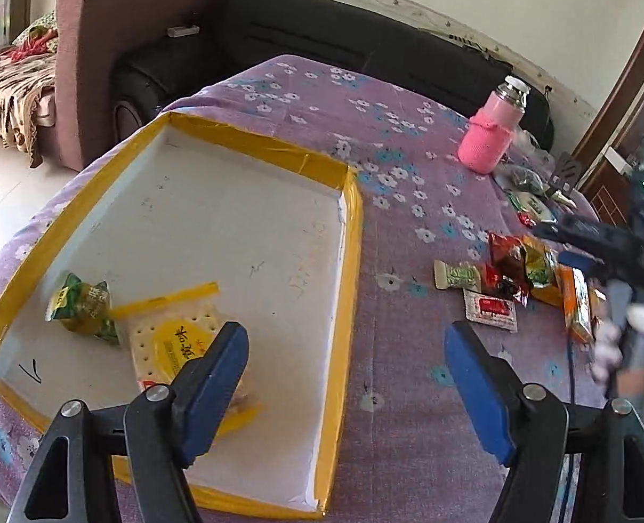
What's the as-the-crow-flies distance from the point at (x=72, y=137) to the point at (x=200, y=51)? Give it in centimeters.
71
What's the as-the-crow-flies distance from the point at (x=464, y=112) to the point at (x=515, y=295)? Give it in centimeters.
139
What's the as-the-crow-flies distance from the point at (x=337, y=224) to the point at (x=386, y=233)? Give it in centimeters.
6
Give me the depth of the point at (x=386, y=233). Give it in centimeters.
35
